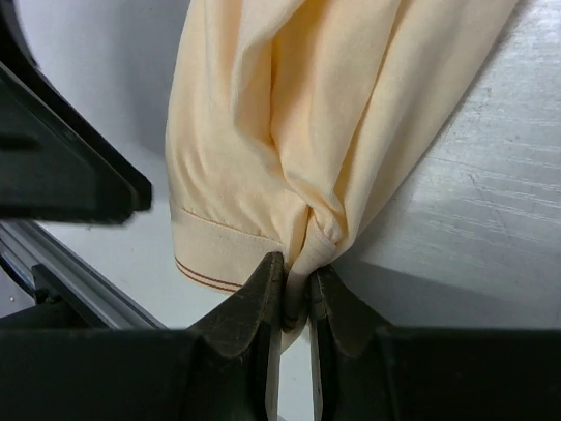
the spot at pixel <440, 262> depth (from camera):
11.5 centimeters
the spot at pixel <473, 236> depth (from camera):
10.6 centimeters
the spot at pixel <386, 111> depth (from camera):
10.2 centimeters
the spot at pixel <321, 293> depth (from camera):
10.5 centimeters
the spot at pixel <149, 311> depth (from camera):
27.0 centimeters
the spot at pixel <242, 137> depth (from camera):
12.5 centimeters
depth to the spot at pixel <448, 116>:
10.3 centimeters
